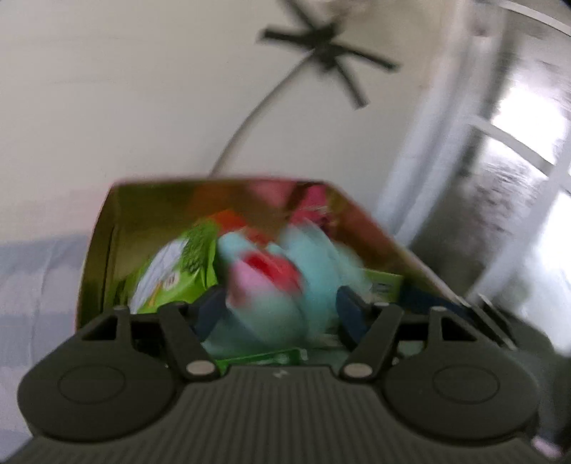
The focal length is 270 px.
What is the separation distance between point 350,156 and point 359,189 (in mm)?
82

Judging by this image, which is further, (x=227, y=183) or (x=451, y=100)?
(x=451, y=100)

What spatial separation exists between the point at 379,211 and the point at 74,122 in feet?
1.817

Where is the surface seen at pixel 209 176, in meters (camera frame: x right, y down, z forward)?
(-0.090, -0.072, 0.311)

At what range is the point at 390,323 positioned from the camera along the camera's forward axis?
8.4cm

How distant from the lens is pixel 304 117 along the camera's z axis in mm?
326

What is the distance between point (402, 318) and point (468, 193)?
465mm

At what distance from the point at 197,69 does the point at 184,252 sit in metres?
0.190

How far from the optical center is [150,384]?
0.051 meters

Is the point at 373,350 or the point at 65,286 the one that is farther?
the point at 65,286

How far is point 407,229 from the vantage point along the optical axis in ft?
1.787

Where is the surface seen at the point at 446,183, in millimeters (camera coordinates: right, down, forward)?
(328, -105, 456)

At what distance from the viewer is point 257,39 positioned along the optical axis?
0.231 metres

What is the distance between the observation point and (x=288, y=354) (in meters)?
0.153

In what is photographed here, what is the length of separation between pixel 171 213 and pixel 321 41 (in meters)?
0.278

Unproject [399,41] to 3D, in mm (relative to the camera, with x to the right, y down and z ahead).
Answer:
(184, -306, 307)

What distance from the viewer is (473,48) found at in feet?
1.030

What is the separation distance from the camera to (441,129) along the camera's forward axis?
42.5 cm

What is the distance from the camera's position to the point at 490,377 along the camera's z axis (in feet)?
0.152

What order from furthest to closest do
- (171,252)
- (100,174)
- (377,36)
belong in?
(377,36), (100,174), (171,252)

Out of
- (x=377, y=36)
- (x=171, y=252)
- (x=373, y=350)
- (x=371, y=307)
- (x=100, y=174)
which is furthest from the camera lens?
(x=377, y=36)

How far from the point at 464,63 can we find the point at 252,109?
42.9 centimetres

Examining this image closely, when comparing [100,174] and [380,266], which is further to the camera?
[380,266]
